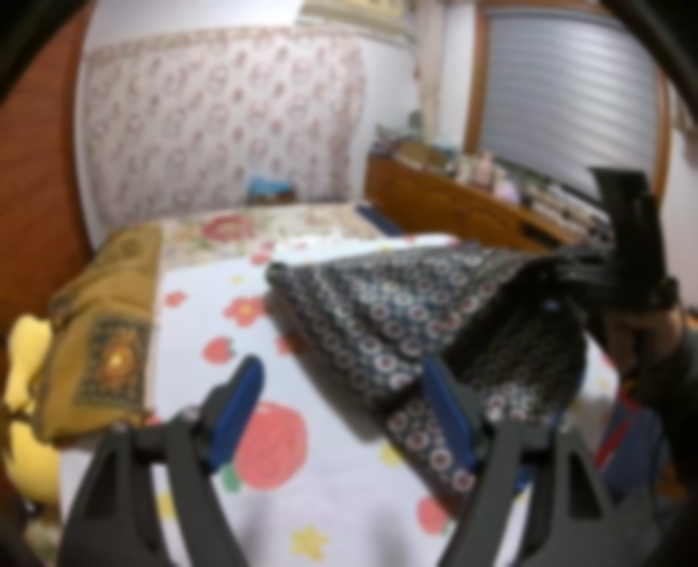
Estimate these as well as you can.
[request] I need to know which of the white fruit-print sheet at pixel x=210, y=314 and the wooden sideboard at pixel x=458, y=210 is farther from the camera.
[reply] wooden sideboard
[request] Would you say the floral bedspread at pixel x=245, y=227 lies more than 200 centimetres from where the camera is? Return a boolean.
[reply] False
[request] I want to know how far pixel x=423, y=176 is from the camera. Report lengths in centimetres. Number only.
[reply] 167.1
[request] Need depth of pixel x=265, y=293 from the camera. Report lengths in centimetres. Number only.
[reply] 30.6
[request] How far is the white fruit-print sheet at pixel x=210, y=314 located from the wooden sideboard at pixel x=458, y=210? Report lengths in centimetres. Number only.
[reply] 157.0
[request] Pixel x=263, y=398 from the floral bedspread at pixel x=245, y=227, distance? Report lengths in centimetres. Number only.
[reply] 108.4
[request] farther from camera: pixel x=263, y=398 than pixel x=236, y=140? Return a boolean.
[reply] False
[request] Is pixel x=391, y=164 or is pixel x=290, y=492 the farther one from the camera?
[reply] pixel x=391, y=164
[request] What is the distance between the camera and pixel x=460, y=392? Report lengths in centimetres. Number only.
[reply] 8.3
